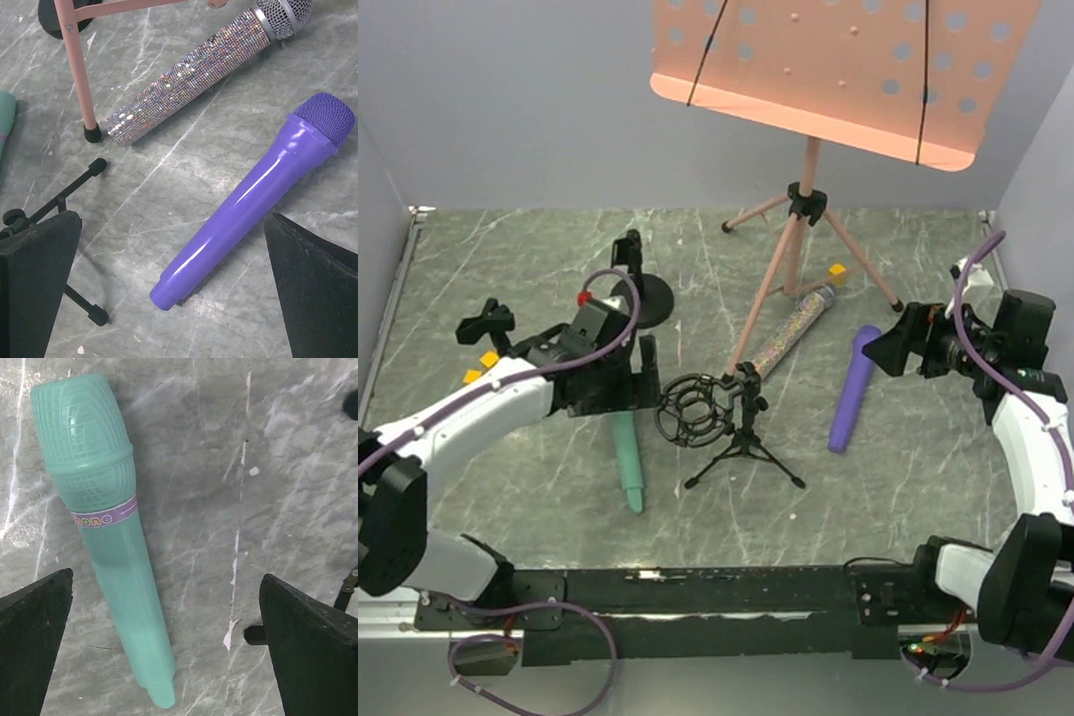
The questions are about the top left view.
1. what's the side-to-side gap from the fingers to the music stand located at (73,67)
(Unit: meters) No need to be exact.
0.10 m left.
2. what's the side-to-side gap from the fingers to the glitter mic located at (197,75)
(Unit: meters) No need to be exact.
0.02 m right.
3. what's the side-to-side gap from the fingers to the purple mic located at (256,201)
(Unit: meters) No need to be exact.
0.07 m right.
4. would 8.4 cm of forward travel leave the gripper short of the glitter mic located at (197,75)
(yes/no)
Yes.
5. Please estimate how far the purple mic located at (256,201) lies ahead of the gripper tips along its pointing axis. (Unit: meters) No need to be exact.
Approximately 0.07 m.
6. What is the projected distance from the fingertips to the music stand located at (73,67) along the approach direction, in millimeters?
187 mm ahead.
